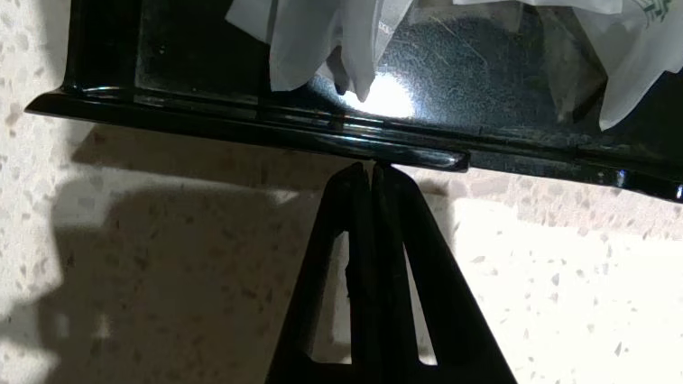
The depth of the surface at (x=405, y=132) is 16 cm.
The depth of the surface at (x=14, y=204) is 16 cm.
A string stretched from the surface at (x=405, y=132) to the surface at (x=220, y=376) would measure 9 cm.
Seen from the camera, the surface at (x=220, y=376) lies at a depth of 18 cm.
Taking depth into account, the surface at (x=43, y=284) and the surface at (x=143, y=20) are 8 cm apart.
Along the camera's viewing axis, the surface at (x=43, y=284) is 17 cm out.
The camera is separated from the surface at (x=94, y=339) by 17 cm.
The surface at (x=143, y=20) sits 16 cm from the camera.
